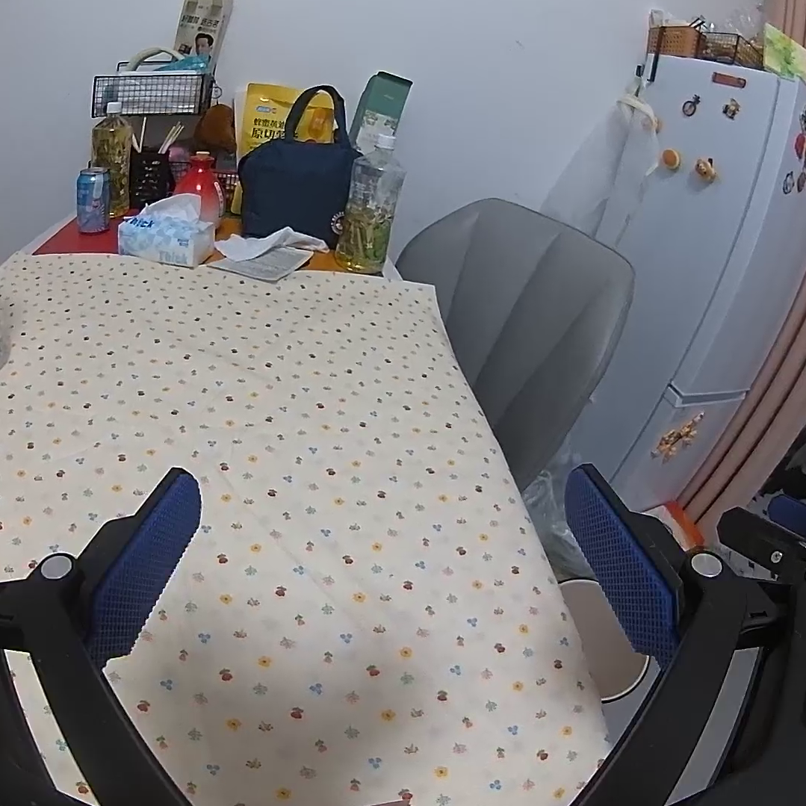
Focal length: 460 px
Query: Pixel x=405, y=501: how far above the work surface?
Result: 0.000 metres
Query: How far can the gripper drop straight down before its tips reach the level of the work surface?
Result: 0.193 metres
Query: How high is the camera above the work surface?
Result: 0.287 metres
